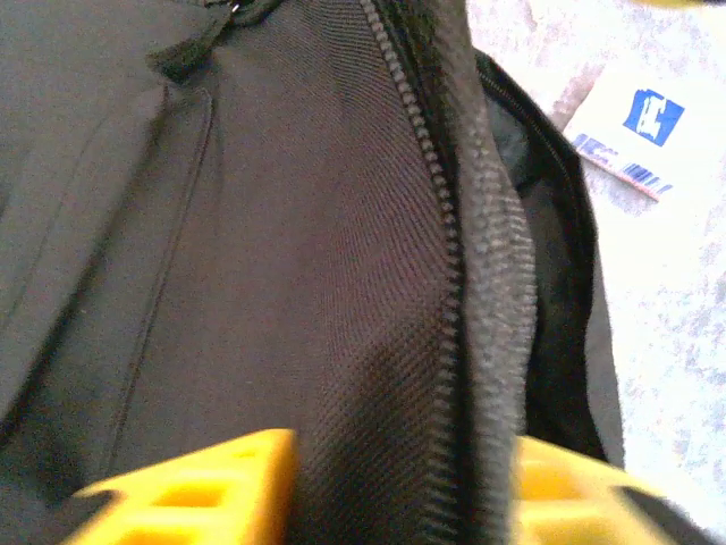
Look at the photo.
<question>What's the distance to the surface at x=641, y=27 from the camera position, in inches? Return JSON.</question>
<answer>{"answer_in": 11.8}</answer>
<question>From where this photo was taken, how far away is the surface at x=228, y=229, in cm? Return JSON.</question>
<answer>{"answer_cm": 17.7}</answer>
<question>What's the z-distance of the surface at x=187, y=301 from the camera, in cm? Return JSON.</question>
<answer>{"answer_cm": 17.9}</answer>
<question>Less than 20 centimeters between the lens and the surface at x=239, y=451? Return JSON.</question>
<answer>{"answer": true}</answer>
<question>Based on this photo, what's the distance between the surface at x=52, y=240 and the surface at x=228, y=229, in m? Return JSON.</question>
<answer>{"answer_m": 0.068}</answer>
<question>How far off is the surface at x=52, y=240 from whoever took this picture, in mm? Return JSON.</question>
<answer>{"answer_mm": 172}</answer>
